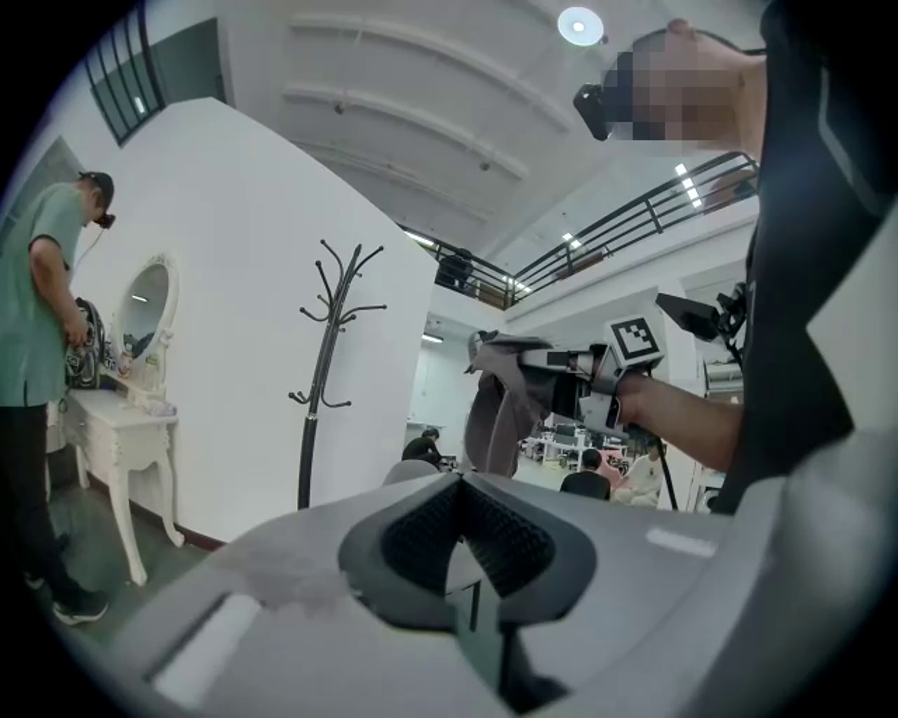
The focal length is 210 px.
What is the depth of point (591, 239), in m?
2.523
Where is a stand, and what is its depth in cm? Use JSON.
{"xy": [334, 317], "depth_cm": 79.0}
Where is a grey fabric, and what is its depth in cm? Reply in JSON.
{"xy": [512, 400], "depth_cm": 28.0}
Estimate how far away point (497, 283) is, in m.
3.800
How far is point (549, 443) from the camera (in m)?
5.190
